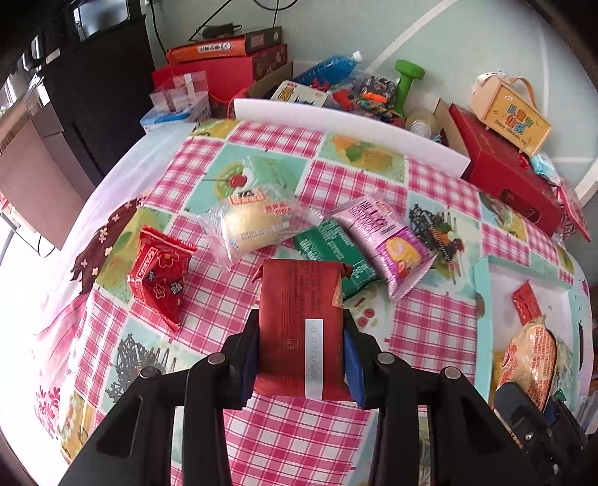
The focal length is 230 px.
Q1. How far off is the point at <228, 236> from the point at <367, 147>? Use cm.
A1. 23 centimeters.

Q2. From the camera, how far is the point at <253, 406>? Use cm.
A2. 16 centimeters.

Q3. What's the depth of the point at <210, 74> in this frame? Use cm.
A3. 36 centimeters.

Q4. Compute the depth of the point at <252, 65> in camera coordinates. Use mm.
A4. 340 millimeters.

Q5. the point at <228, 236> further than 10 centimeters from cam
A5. Yes.

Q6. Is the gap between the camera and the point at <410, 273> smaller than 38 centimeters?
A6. Yes.

